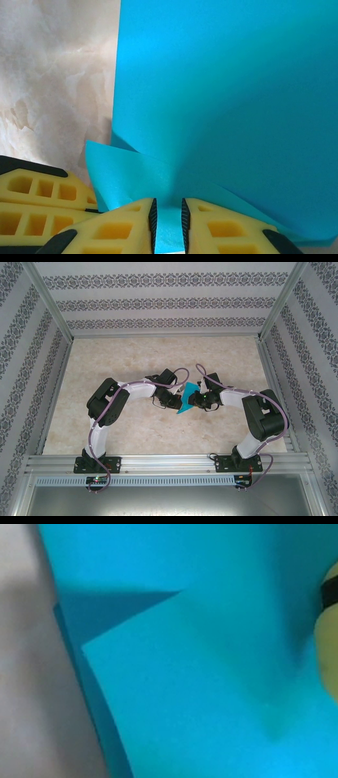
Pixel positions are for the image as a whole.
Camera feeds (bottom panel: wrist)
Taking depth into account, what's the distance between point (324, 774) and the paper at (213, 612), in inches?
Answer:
1.8 inches
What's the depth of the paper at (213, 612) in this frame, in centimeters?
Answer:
8.7 centimeters
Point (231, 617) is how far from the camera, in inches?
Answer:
3.5 inches
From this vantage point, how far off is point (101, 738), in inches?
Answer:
3.0 inches
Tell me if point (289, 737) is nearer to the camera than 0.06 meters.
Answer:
no
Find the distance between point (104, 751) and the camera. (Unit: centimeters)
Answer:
7.8 centimeters
